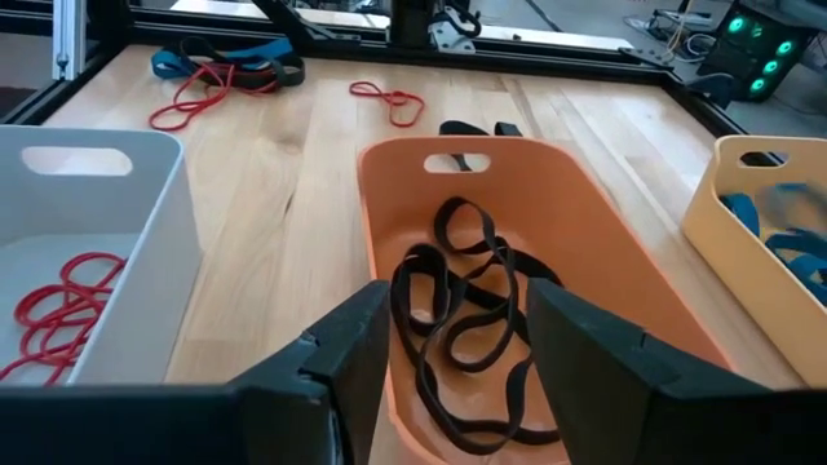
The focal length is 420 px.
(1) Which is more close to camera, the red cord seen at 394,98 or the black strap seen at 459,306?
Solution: The black strap is in front.
